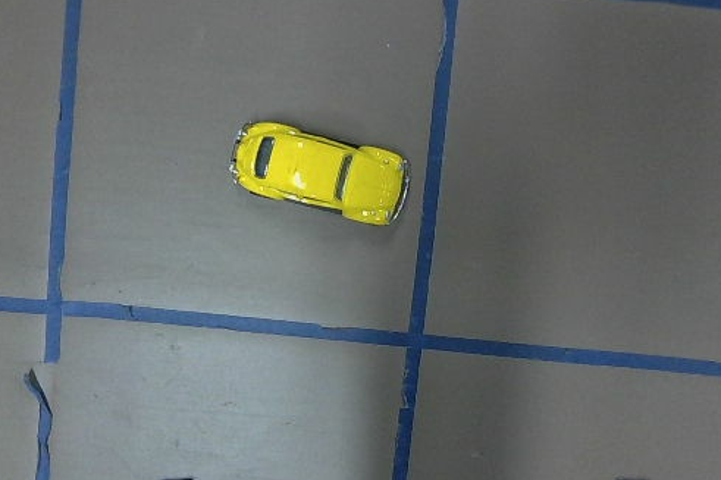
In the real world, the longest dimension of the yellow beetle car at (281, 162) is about 11.5cm.
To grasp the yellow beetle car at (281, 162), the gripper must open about 4.4cm.
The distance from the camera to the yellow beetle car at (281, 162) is 42.0cm.
